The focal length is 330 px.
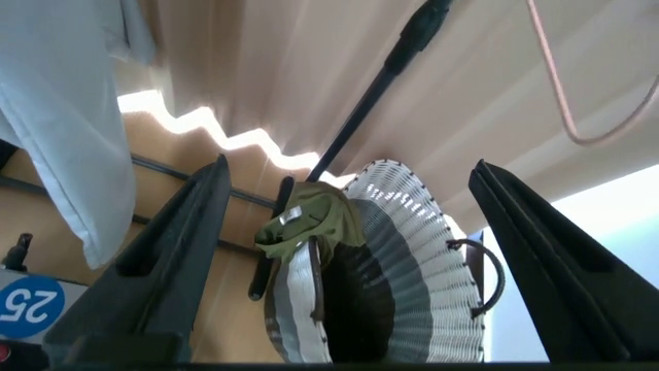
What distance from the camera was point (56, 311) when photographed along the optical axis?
560 millimetres

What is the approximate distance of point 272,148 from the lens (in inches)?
40.78

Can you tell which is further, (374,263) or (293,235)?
(374,263)

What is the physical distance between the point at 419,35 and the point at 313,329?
0.523 meters

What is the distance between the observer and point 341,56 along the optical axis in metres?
0.681

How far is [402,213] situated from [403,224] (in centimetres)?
3.0

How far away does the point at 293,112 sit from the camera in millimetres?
875

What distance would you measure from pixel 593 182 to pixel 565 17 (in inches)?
19.75

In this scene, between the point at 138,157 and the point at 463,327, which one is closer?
the point at 463,327

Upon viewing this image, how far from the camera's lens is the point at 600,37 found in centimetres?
58.1

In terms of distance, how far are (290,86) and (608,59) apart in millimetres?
632

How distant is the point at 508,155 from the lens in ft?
2.825

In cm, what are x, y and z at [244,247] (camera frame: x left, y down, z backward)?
(23.6, 17.4, -95.7)

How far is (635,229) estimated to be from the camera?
2.453 ft

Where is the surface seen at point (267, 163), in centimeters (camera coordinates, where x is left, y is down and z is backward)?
(18.6, -7.3, -103.8)

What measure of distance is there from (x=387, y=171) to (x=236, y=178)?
1.699 ft

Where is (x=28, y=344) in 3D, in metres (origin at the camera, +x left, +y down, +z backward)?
(0.471, 0.248, -0.522)

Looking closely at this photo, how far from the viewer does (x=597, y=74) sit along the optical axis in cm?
64.2

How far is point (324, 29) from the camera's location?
2.082 ft

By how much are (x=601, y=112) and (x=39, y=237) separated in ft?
4.244

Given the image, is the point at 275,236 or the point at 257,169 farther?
the point at 257,169
